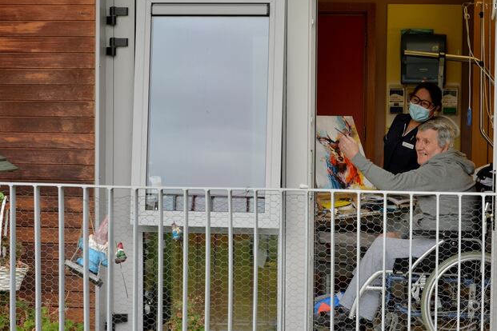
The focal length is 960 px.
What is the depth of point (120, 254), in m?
4.867
